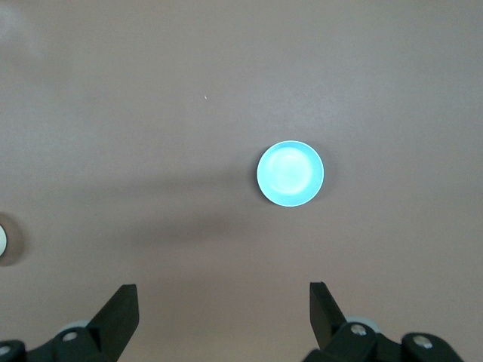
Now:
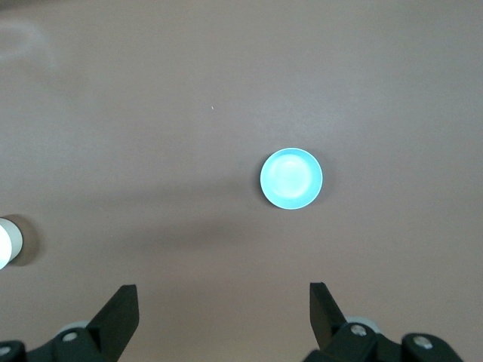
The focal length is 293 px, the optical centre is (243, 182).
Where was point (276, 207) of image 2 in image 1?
[274, 204]
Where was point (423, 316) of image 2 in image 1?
[428, 316]
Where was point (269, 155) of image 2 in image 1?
[266, 148]
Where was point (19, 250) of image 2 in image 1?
[3, 250]
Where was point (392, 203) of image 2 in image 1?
[397, 199]
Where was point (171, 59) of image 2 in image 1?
[161, 45]
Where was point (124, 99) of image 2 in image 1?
[110, 88]
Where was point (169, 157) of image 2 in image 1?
[160, 150]
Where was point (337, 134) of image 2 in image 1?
[340, 125]
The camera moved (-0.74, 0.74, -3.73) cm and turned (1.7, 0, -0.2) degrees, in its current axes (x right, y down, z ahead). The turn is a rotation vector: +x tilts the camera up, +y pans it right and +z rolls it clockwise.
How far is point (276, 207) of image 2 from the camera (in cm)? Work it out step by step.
Same point in image 1: (274, 204)
Lens distortion: small
Without the rotation = (274, 204) rotated by (-1.7, 0, 0.2) degrees = (274, 213)
Disparity in y = 213 - 207 = 6 px, too small to triangulate
Estimated depth ~ 61.5 cm
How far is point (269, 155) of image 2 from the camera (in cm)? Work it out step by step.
Same point in image 1: (266, 148)
Lens distortion: small
Without the rotation = (266, 148) rotated by (-1.7, 0, 0.2) degrees = (266, 157)
Disparity in x = 266 - 269 = -3 px, too small to triangulate
Estimated depth ~ 60.4 cm
